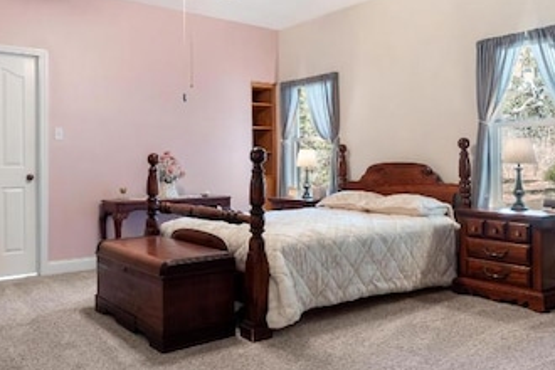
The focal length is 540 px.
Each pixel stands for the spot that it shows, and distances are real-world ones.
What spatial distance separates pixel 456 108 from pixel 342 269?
2.02m

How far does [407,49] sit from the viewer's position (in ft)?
16.6

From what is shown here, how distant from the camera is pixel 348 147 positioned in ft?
18.8

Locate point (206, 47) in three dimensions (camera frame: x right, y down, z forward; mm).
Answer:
(-793, -1540, 6022)

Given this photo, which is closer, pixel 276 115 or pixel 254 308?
pixel 254 308

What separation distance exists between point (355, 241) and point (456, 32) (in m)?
2.24

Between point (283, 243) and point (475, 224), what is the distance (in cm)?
163

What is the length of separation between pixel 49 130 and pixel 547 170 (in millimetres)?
4330

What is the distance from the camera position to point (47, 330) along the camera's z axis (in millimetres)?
3388

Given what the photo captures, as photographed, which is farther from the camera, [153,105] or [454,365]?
[153,105]

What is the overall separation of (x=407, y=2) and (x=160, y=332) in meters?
3.77

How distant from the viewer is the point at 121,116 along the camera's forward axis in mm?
5480

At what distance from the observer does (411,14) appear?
16.4 feet

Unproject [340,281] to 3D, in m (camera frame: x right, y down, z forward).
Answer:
(0.41, 0.62, 3.51)

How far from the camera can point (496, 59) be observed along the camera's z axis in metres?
4.25

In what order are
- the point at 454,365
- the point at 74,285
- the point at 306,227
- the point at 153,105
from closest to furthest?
the point at 454,365 → the point at 306,227 → the point at 74,285 → the point at 153,105

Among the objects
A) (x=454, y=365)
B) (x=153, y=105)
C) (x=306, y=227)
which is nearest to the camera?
(x=454, y=365)

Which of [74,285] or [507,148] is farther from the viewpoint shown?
[74,285]

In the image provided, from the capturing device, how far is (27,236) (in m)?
5.05

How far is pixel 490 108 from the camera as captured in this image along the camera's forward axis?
4.32 metres

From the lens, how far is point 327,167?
20.0 ft

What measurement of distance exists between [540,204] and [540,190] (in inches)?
4.5

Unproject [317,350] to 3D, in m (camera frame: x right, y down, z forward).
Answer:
(0.22, 0.89, 2.94)
